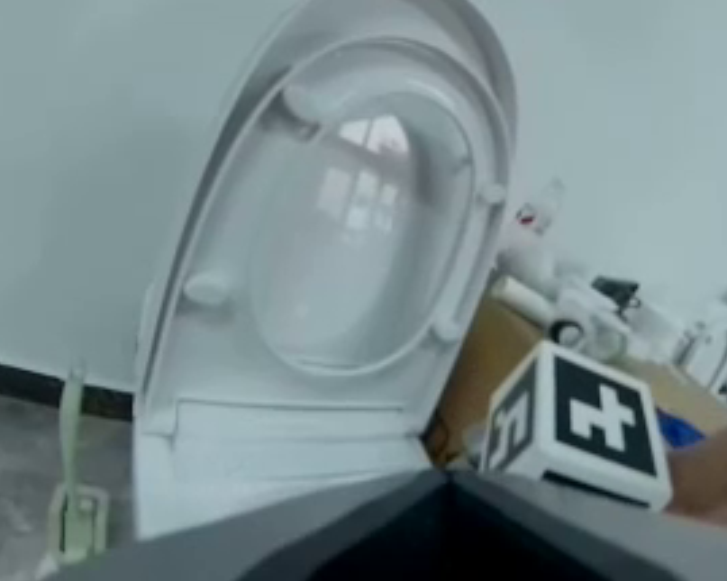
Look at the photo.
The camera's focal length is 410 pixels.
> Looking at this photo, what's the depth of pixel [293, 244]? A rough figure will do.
approximately 467 millimeters
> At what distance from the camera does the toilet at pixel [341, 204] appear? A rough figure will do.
approximately 475 millimeters
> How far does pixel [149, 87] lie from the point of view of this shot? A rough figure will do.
approximately 581 millimeters
